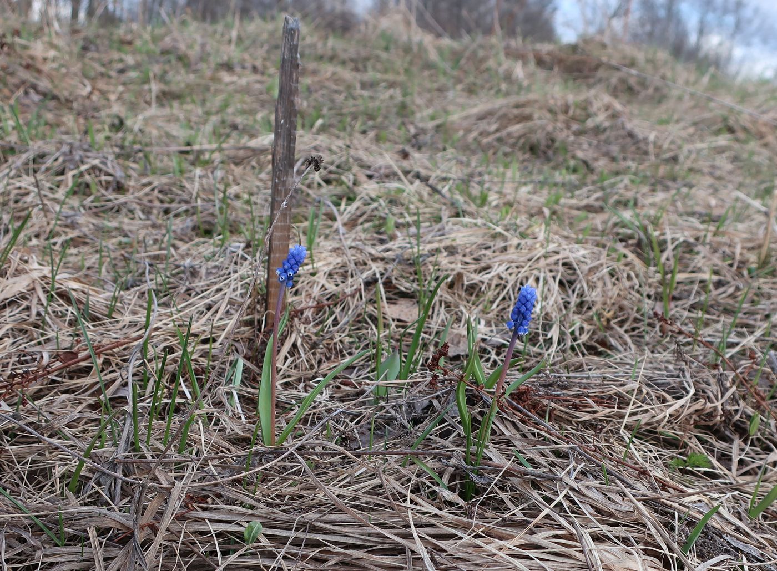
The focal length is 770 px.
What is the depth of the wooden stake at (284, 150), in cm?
54.2
